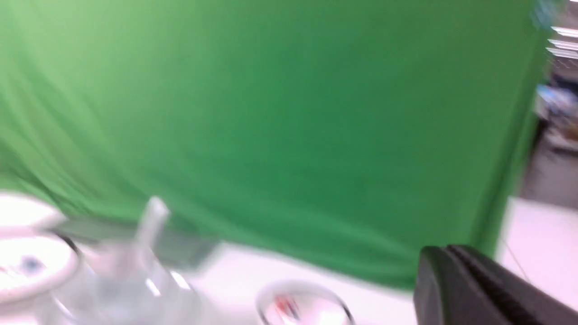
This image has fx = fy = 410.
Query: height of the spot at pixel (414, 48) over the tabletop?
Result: 38.8 cm
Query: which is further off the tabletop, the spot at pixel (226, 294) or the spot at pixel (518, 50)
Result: the spot at pixel (518, 50)
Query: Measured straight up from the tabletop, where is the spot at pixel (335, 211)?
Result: 11.8 cm
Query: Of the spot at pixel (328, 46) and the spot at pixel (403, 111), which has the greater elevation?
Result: the spot at pixel (328, 46)
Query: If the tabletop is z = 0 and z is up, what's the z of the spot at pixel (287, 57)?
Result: 34.9 cm
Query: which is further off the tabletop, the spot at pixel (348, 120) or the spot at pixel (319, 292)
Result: the spot at pixel (348, 120)
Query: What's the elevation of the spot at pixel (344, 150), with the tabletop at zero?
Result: 22.2 cm
